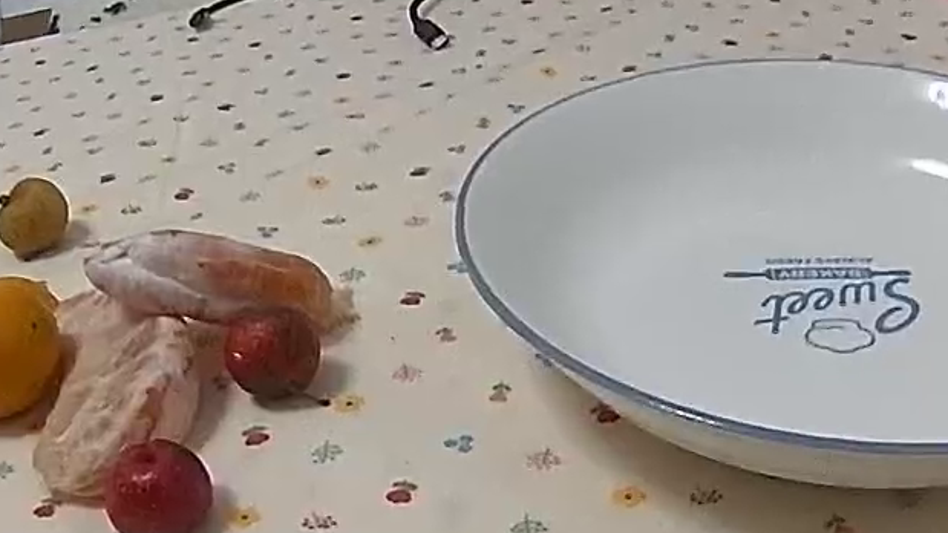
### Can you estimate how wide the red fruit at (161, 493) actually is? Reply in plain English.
Around 2.5 centimetres across.

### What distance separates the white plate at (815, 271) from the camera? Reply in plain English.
31.1 centimetres.

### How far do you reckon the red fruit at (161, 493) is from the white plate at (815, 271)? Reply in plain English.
19.6 centimetres or so.

